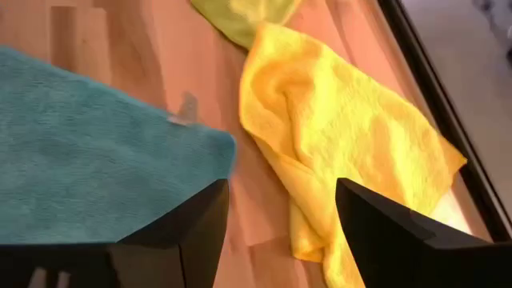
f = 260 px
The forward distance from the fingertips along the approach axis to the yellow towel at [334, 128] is 0.162 m.
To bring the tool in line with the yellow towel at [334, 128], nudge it right.
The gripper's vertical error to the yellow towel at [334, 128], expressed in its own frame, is 0.022 m down.
